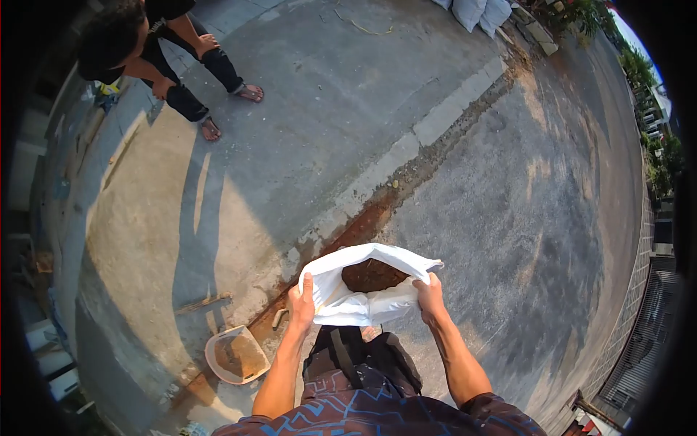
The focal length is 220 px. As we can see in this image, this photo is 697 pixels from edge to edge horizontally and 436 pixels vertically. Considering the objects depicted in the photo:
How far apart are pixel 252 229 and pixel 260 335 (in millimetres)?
687

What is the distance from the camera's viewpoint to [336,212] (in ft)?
4.129

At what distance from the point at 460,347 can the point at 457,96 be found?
1.573 meters

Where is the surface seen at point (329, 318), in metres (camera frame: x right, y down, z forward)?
(-0.049, 0.227, 0.495)

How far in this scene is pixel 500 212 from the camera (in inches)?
52.46

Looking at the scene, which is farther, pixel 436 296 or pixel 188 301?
pixel 188 301

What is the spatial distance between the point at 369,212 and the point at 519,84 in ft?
6.225

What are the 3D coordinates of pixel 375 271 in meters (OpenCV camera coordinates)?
(0.090, 0.171, 0.778)

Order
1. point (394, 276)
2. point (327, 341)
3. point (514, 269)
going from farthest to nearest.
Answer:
point (514, 269) > point (394, 276) > point (327, 341)

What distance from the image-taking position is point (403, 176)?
4.237 feet

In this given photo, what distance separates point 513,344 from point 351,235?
1762 mm

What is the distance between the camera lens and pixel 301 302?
41.1cm

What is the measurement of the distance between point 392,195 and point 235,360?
1560 millimetres

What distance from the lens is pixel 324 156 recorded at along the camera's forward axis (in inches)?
48.33

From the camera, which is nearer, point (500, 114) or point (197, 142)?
point (197, 142)

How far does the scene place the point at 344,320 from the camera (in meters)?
0.527

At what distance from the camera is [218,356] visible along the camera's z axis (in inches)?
45.84

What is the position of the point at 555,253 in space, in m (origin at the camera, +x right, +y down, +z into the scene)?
(1.883, 0.279, 1.379)

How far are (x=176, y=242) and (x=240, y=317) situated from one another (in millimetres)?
648

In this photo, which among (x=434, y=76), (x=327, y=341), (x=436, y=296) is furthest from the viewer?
(x=434, y=76)

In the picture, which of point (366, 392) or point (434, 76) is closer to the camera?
point (366, 392)

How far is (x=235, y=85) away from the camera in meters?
1.018

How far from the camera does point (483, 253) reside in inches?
52.87
